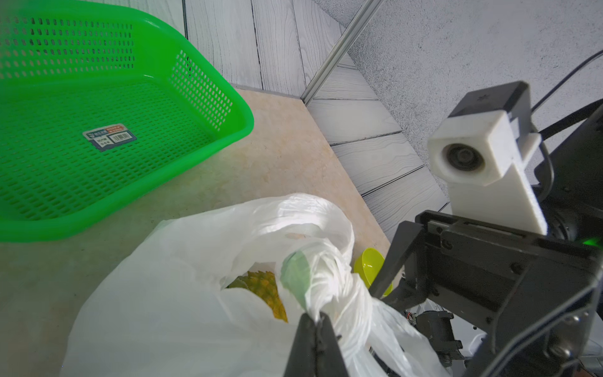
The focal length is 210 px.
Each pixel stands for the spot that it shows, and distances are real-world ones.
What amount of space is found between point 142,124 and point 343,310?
0.437 metres

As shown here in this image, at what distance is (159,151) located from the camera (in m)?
0.377

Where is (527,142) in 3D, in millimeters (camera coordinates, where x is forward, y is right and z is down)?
(103, 113, -22)

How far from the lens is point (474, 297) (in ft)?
0.472

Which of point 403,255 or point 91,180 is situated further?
point 91,180

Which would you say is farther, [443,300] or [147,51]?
[147,51]

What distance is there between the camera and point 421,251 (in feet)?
0.522

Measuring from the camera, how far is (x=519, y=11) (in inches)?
19.27

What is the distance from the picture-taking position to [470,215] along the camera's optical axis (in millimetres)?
142

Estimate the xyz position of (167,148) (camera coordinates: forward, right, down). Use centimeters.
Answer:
(38.8, -23.7, -6.4)

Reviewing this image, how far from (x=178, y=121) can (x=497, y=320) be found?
0.505 m

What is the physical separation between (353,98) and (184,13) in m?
0.516

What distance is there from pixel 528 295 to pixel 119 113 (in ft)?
1.691

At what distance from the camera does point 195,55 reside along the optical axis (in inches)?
16.37

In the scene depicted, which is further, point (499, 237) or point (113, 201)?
point (113, 201)

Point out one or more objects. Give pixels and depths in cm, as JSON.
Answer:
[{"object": "small rectangular sticker", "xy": [110, 136], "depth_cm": 34.0}]

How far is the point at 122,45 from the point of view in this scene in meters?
0.375

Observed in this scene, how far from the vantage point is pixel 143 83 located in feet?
1.392
